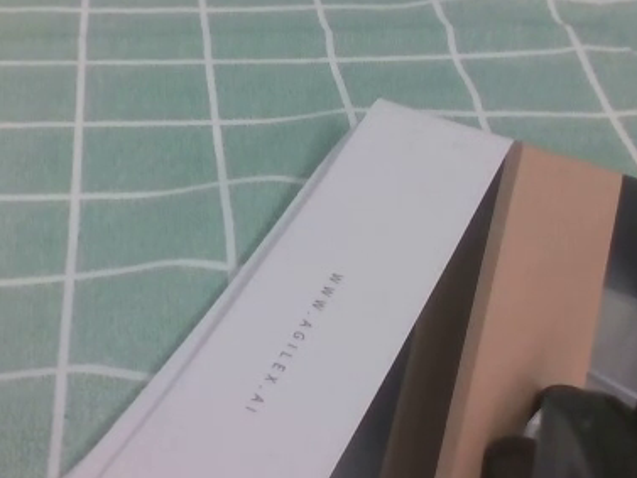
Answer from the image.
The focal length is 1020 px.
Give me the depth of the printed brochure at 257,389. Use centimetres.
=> 26.8 centimetres
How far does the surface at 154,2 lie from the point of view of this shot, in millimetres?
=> 426 millimetres
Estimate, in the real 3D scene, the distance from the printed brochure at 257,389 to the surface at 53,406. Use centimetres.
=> 5.4 centimetres
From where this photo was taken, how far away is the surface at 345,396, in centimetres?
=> 26.9 centimetres
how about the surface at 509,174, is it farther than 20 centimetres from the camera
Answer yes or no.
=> yes
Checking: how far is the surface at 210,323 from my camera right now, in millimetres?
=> 287 millimetres
